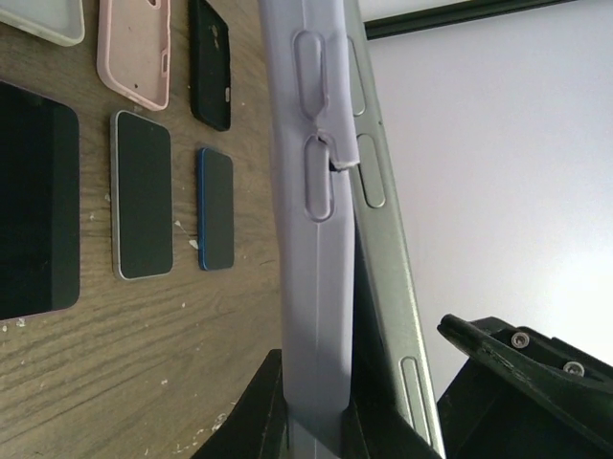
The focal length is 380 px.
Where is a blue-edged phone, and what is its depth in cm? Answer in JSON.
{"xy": [217, 210], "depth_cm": 46.6}
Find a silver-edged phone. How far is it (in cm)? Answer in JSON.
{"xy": [145, 197], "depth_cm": 34.4}
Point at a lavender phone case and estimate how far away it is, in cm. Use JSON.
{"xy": [311, 238], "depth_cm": 6.6}
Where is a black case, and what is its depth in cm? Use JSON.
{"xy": [211, 62], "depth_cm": 46.8}
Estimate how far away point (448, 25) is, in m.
0.783
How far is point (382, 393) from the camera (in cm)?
6.8
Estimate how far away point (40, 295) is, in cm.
24.6
